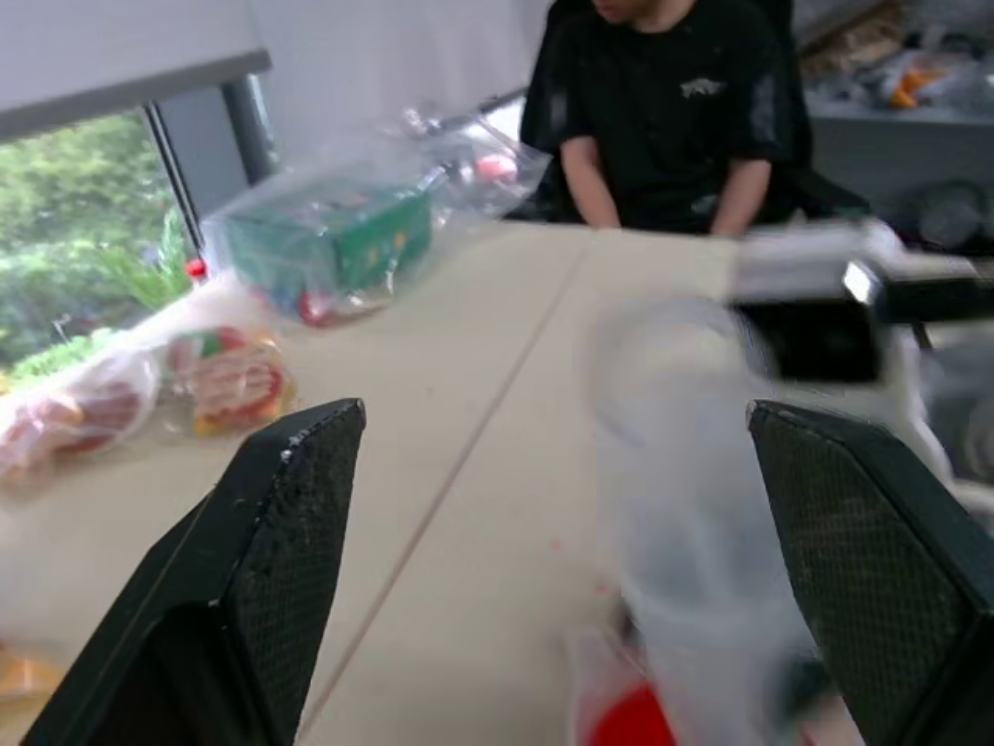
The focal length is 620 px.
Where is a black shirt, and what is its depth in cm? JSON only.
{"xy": [685, 100], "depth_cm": 103.1}
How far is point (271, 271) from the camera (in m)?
0.600
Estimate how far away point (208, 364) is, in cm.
50.7
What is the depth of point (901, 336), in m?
0.177
